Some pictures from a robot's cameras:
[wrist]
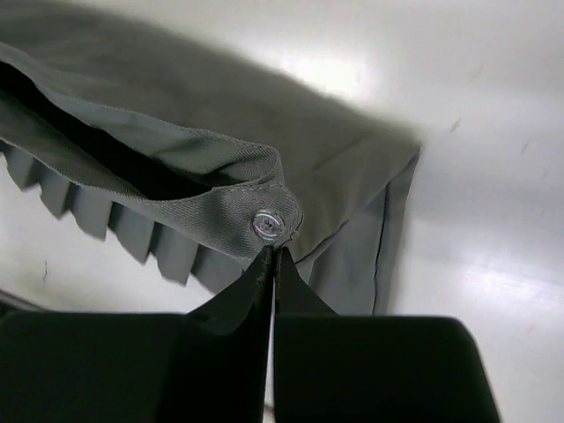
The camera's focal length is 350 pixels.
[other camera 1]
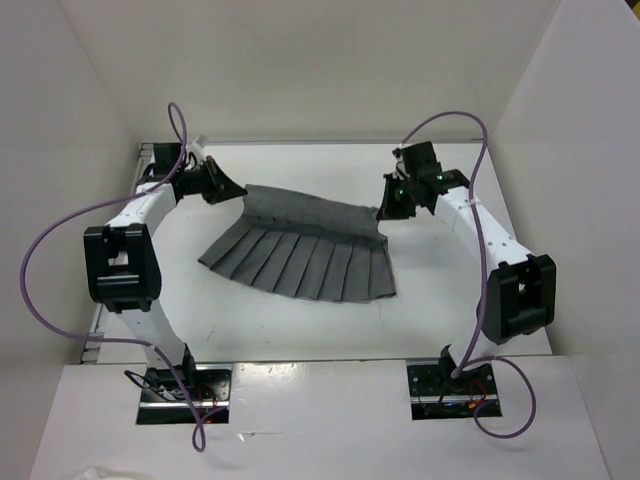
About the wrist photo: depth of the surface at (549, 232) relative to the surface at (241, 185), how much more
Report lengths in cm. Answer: 9.9 centimetres
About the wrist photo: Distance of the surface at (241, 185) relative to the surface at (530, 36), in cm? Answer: 21.0 centimetres
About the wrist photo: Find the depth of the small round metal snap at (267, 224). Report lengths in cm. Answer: 14.7 centimetres
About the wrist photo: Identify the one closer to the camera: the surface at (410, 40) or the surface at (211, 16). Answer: the surface at (410, 40)
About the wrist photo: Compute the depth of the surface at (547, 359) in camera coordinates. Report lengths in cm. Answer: 27.9 centimetres
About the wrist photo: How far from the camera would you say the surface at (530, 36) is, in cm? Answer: 21.5 centimetres
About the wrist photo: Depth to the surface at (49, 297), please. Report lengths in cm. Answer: 50.8 centimetres
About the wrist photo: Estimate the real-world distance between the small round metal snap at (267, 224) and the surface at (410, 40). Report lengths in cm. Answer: 18.1 centimetres
